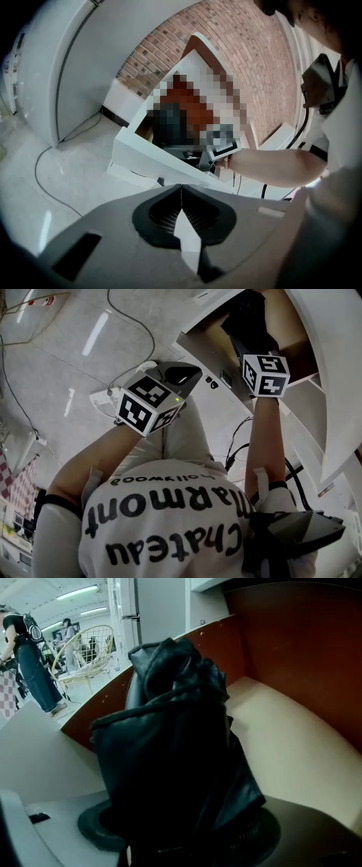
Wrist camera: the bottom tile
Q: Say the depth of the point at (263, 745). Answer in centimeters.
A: 11 centimeters.
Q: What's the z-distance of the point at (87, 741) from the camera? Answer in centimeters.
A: 13 centimeters.
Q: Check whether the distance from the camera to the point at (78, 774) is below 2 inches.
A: No.
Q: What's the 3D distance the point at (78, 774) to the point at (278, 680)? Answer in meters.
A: 0.27 meters.
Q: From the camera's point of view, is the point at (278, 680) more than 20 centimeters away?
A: No.
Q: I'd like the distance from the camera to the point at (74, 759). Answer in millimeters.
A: 108 millimeters.
